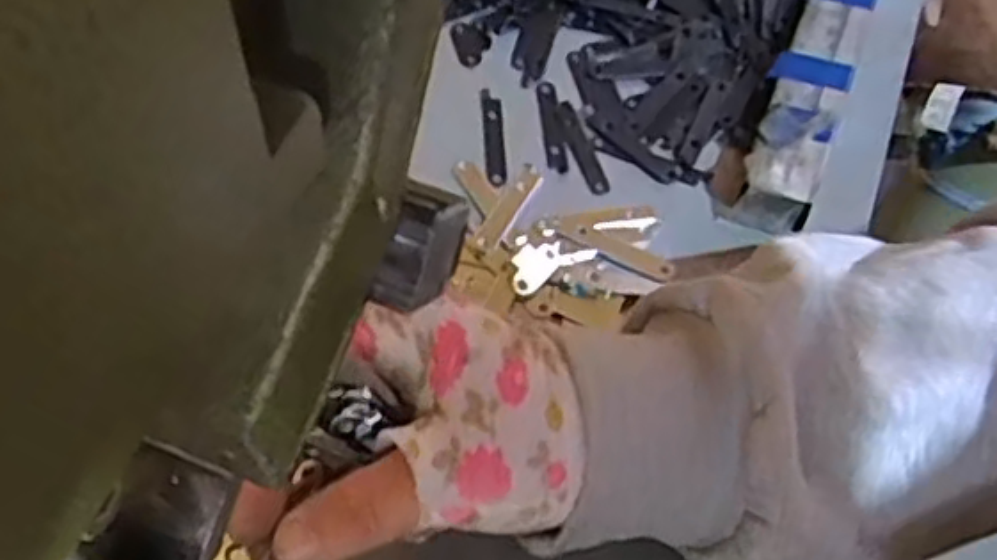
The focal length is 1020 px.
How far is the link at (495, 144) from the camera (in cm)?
45.1
